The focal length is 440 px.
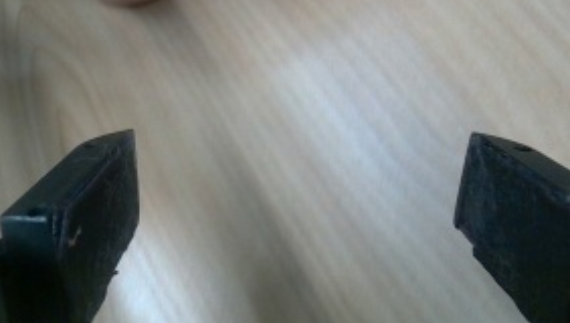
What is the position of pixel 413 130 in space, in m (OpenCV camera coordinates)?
(0.050, -0.013, 0.176)

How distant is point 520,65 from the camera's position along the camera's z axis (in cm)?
18.7

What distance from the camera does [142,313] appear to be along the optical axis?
0.148m

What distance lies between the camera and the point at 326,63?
189 millimetres

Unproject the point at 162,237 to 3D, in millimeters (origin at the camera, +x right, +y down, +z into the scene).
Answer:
(-45, 28, 159)

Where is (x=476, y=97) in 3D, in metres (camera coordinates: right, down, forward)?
(0.077, -0.026, 0.182)

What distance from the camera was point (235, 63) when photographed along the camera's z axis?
0.620ft

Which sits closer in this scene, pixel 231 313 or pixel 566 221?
pixel 566 221

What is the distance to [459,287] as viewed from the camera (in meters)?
0.153

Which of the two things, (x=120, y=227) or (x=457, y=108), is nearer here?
(x=120, y=227)

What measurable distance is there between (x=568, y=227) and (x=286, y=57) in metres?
0.138

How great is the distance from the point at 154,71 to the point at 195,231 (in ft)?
0.245

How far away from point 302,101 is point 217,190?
0.166ft

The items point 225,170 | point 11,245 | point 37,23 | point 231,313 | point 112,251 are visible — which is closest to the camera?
point 11,245

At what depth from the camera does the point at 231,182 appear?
16.7 cm

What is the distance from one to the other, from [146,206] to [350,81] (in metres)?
0.097

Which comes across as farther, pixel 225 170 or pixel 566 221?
pixel 225 170

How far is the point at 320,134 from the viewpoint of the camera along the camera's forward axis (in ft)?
0.576

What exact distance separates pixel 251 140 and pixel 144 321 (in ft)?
0.251

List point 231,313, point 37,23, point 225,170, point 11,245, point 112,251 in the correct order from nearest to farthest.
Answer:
point 11,245
point 112,251
point 231,313
point 225,170
point 37,23

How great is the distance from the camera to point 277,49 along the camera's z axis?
19.2 cm

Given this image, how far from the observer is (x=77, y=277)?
0.070 m

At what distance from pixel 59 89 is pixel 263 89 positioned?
0.090 meters
